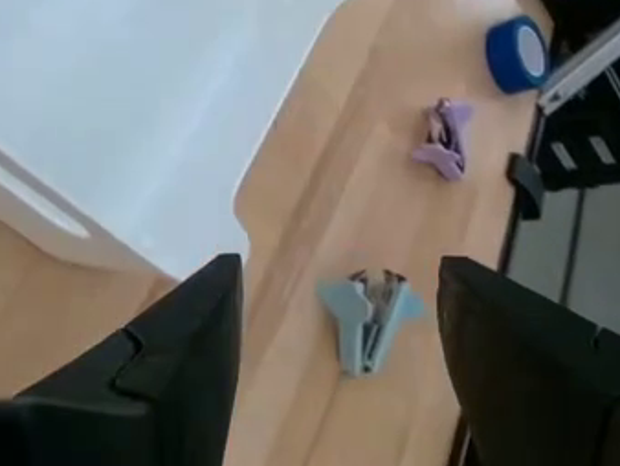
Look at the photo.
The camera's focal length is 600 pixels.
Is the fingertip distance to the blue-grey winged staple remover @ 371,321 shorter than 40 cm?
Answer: Yes.
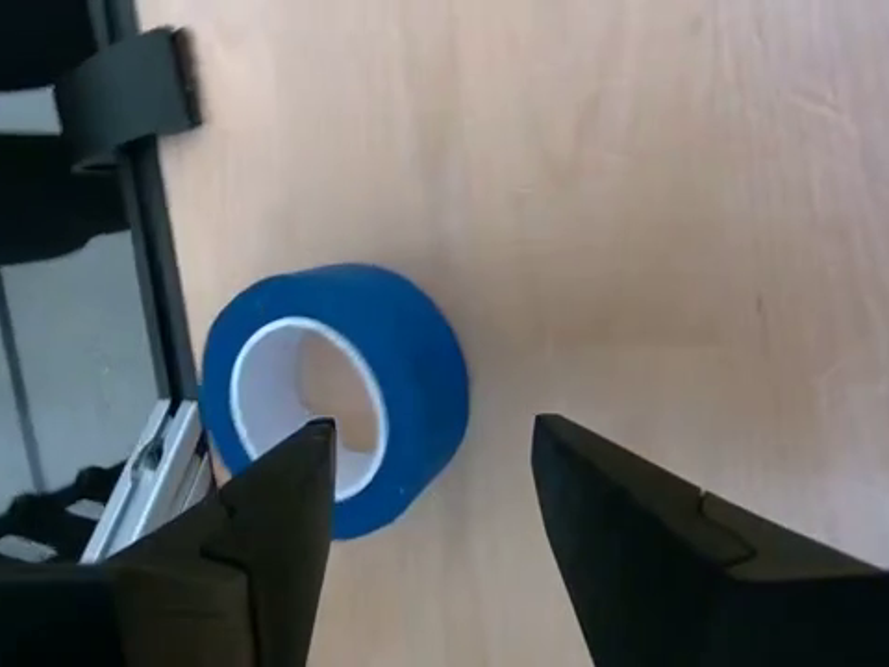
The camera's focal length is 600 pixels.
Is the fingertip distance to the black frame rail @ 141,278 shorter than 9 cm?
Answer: No.
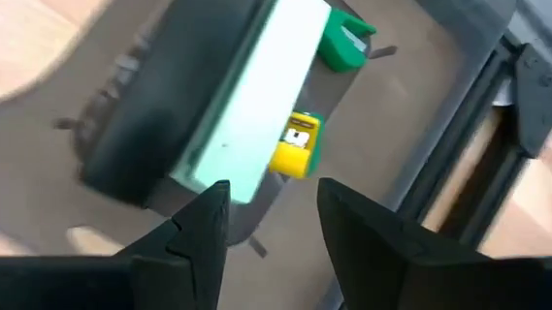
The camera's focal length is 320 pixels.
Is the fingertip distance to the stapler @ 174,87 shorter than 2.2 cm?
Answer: No.
